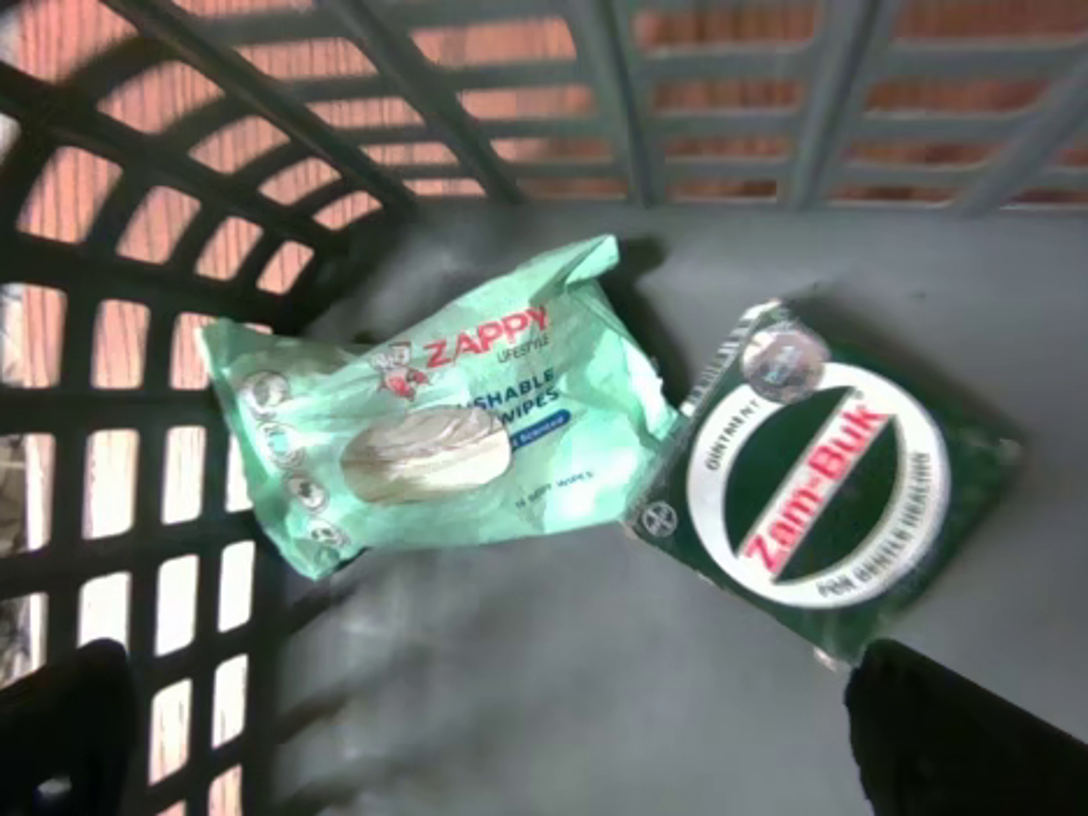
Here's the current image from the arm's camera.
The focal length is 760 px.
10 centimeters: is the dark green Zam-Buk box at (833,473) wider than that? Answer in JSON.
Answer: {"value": false}
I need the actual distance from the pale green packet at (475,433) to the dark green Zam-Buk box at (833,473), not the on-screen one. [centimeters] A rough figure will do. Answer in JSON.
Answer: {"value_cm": 8}
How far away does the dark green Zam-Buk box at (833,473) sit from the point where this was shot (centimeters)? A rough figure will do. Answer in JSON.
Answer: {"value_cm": 17}
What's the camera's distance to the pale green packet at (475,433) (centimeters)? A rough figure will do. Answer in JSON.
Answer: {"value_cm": 19}
